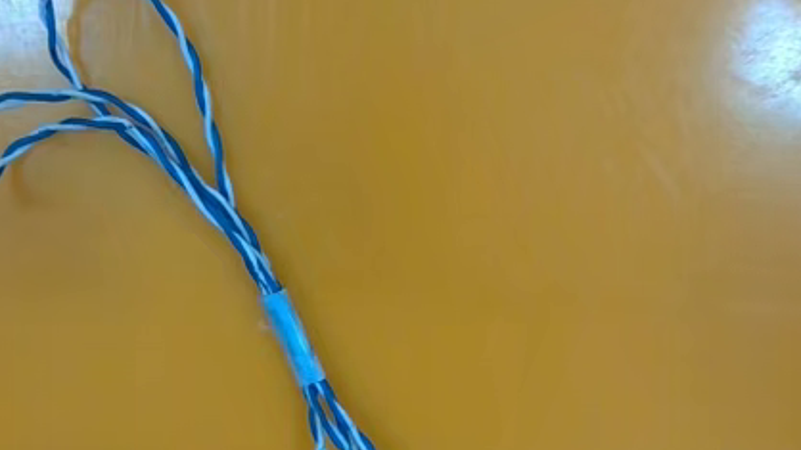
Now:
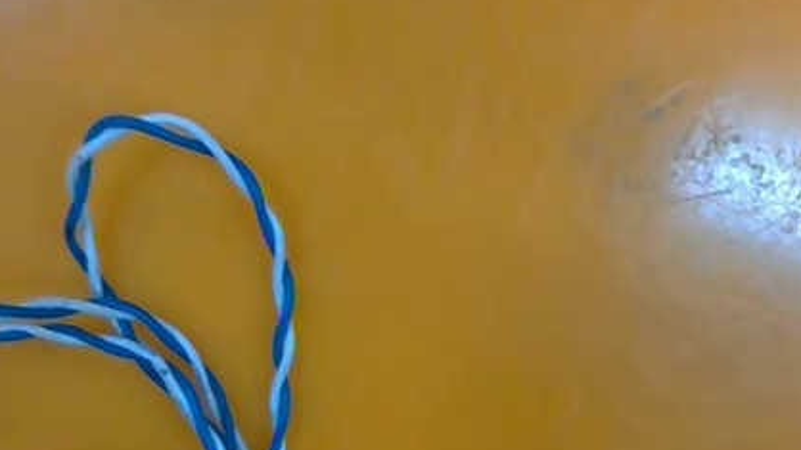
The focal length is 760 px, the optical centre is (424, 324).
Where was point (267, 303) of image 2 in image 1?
[183, 69]
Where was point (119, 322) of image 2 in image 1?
[97, 104]
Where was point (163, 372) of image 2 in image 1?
[131, 130]
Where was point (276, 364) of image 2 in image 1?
[203, 112]
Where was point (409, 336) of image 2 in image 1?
[283, 71]
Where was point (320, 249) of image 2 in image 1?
[208, 26]
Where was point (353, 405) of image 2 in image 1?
[261, 130]
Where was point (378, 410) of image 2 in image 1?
[279, 130]
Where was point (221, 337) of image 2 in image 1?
[163, 103]
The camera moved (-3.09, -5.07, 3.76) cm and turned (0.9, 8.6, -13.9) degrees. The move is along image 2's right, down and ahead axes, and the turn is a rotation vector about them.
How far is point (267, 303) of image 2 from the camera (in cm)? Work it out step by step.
Same point in image 1: (183, 69)
Lens distortion: small
With the camera's turn undone = (183, 69) rotated by (-0.9, -8.6, 13.9) degrees = (126, 2)
Parallax in y = 2 − 303 = -301 px
Pixels from centre = 2 − 324 = -322 px
Depth = (focal length × move down − pixels from centre × move ahead) ÷ parallax = (760 × (-5.07) − (-322) × 3.76) ÷ (-301) = (-3853.2 − (-1210.72)) ÷ (-301) = -2642.48 ÷ (-301) = 8.8 cm
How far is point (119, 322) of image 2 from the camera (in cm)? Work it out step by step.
Same point in image 1: (97, 104)
Lens distortion: small
With the camera's turn undone = (97, 104) rotated by (-0.9, -8.6, 13.9) degrees = (23, 10)
Parallax in y = 10 − 322 = -312 px
Pixels from centre = 10 − 324 = -314 px
Depth = (focal length × move down − pixels from centre × move ahead) ÷ parallax = (760 × (-5.07) − (-314) × 3.76) ÷ (-312) = (-3853.2 − (-1180.64)) ÷ (-312) = -2672.56 ÷ (-312) = 8.6 cm
